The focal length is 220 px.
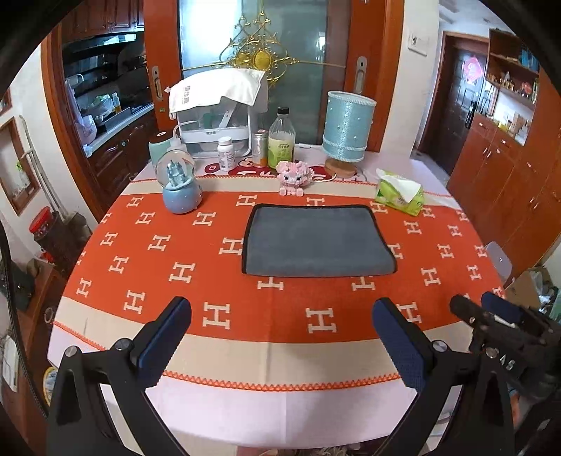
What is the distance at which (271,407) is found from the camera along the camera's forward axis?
23.8 centimetres

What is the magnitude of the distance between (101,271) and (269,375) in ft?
1.409

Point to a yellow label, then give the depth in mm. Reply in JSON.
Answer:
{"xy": [279, 144], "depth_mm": 532}

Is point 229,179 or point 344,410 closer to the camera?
point 344,410

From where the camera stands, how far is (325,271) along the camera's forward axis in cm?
38.0

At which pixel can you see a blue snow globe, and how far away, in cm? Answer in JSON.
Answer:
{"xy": [178, 185], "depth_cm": 45.4}

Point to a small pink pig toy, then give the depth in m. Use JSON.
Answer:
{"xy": [293, 173], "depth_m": 0.508}

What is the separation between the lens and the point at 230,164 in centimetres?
61.9

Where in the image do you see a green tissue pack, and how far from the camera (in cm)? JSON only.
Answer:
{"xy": [400, 193], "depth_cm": 46.8}

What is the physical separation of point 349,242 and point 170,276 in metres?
0.365

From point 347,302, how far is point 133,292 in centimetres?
41.1

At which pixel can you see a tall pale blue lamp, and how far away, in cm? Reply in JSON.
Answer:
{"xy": [347, 129], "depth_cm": 49.7}

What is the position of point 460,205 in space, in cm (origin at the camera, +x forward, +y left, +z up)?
(162.5, -187.9, 33.5)

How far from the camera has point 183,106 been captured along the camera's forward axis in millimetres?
518

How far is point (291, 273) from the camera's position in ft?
1.243

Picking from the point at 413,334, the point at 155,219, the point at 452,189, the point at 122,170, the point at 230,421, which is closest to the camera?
the point at 413,334

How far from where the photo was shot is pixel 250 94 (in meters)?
0.511

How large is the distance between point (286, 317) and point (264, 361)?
83 millimetres

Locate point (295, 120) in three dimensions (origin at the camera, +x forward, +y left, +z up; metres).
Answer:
(0.757, -0.064, 0.459)

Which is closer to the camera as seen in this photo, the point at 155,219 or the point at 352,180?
the point at 155,219

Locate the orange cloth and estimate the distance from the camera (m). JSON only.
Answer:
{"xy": [147, 246], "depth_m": 0.426}

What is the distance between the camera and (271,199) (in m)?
0.539

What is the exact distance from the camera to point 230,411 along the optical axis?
23.0 cm
